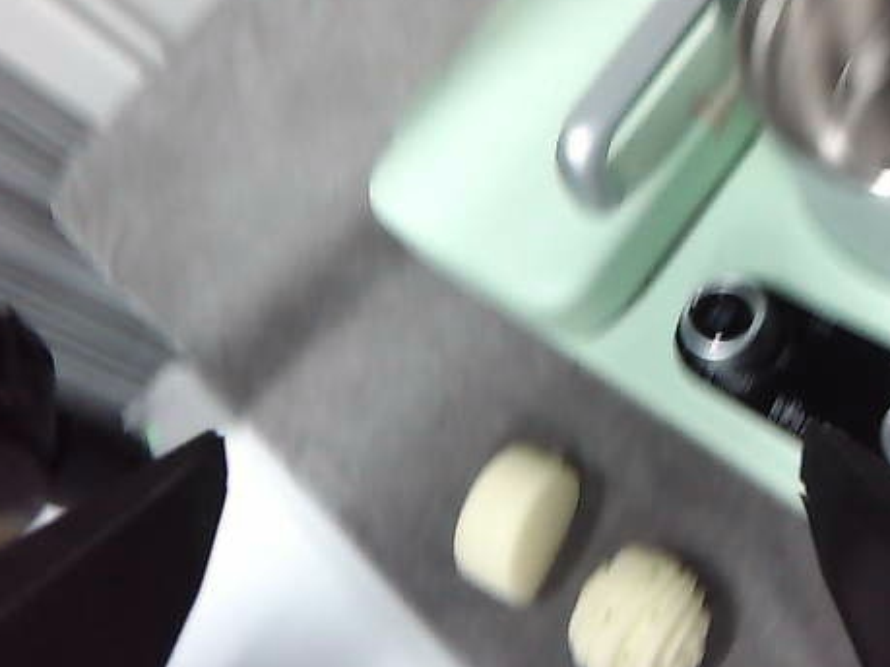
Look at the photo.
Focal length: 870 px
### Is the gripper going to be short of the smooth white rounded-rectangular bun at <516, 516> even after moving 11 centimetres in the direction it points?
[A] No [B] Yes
B

